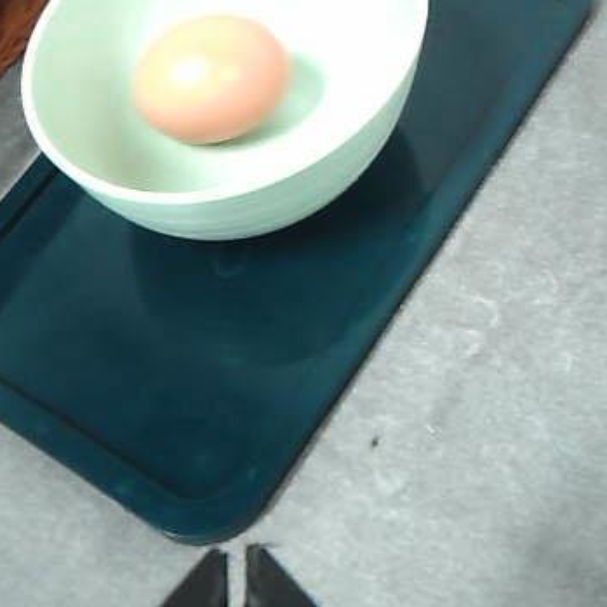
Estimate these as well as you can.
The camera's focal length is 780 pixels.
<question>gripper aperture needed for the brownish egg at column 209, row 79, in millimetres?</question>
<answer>I'd put it at 58 millimetres.</answer>
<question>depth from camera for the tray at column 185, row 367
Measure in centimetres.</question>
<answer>Close to 27.3 centimetres.</answer>
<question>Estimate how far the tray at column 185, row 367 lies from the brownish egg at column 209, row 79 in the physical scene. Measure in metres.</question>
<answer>I get 0.100 metres.</answer>
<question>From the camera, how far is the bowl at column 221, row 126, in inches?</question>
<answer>Maybe 11.0 inches.</answer>
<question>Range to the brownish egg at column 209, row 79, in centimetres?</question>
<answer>I'd say 27.3 centimetres.</answer>
